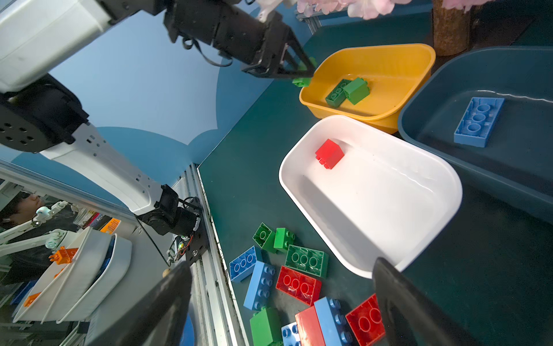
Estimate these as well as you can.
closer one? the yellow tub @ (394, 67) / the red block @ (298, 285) red block
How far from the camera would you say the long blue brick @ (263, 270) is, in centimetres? 32.0
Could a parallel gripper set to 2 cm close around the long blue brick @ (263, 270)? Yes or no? No
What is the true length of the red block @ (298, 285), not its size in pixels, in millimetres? 68
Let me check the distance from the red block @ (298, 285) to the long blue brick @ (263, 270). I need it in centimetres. 6.0
